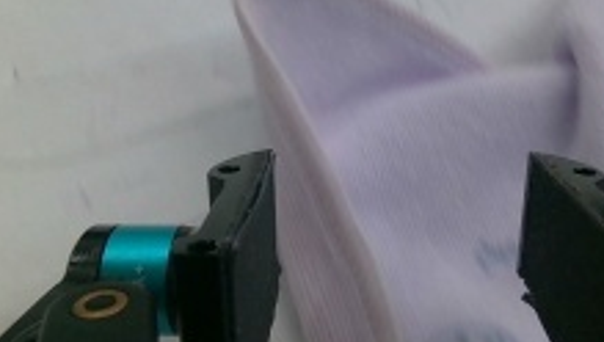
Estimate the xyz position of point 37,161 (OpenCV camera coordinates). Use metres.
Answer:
(-0.058, -0.002, 0.136)

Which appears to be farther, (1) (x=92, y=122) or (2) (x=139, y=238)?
(1) (x=92, y=122)

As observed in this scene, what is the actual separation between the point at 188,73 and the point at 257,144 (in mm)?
28

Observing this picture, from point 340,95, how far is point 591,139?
0.244 feet

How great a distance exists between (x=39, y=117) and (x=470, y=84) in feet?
0.363

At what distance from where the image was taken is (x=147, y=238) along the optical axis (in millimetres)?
80

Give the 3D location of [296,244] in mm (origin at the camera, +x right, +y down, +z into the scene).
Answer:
(-1, 14, 114)

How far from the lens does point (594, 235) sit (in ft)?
0.257

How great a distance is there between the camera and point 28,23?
0.158 metres

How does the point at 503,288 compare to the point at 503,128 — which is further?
the point at 503,128

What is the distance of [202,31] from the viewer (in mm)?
167

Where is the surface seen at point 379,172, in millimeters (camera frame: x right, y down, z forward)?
(18, 0, 139)

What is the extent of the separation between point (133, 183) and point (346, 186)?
0.156 feet

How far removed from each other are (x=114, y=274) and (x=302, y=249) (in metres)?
0.043

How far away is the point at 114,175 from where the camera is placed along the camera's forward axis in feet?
0.451

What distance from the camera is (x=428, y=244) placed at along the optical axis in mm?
131

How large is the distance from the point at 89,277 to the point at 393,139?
0.089 m

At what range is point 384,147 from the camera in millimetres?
145

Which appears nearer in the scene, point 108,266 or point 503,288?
point 108,266

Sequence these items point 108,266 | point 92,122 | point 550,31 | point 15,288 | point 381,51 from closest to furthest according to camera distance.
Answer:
point 108,266
point 15,288
point 92,122
point 381,51
point 550,31

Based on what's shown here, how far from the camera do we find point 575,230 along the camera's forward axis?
8.4cm

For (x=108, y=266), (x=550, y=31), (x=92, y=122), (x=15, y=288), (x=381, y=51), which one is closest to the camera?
(x=108, y=266)

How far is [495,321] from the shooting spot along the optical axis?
117 mm
